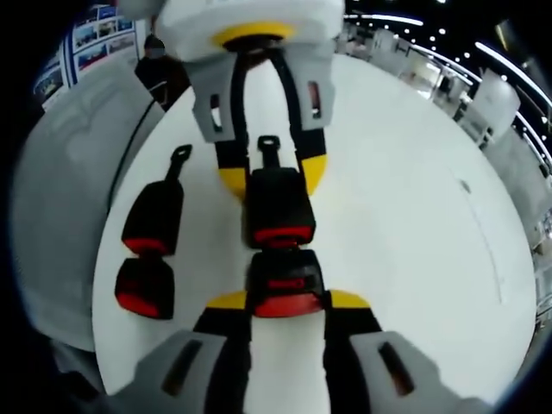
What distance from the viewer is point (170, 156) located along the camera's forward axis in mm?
213

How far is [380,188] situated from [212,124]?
0.644ft

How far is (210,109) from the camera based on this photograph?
10.2 centimetres

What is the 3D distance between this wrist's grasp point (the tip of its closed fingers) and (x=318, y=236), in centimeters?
6.0

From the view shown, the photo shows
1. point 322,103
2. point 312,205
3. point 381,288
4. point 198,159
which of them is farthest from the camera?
point 198,159

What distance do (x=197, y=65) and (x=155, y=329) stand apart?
0.656 ft

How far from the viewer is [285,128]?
25.5cm

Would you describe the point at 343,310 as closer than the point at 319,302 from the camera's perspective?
Yes

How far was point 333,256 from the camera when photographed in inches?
5.98

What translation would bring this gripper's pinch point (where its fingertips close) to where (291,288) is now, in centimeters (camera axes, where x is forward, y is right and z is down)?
(-1.4, 0.3, -1.1)

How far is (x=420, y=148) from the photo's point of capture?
10.92 inches

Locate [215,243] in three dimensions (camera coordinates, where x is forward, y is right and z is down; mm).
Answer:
(152, -59, 29)

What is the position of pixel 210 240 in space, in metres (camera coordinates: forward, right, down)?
(0.153, -0.063, 0.027)

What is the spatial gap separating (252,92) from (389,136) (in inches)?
11.87

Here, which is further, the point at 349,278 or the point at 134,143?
the point at 134,143

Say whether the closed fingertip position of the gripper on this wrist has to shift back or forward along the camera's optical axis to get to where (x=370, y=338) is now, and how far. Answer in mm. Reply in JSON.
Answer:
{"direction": "back", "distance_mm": 72}

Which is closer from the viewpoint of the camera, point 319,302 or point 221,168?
point 319,302

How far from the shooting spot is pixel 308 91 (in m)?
0.102

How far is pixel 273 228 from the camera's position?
13.0 centimetres

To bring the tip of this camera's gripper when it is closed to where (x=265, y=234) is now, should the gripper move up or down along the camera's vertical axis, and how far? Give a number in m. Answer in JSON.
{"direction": "up", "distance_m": 0.044}

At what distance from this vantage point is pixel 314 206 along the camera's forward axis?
0.588 feet

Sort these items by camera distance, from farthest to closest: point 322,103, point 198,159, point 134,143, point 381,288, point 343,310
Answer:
point 134,143 > point 198,159 > point 381,288 > point 322,103 > point 343,310

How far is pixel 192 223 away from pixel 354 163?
207 mm

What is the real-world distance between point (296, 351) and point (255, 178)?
15.0 cm

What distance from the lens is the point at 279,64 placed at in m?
0.090

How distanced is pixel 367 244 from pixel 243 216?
0.400ft

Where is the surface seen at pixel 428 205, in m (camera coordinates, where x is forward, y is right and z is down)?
(0.194, 0.204, -0.007)
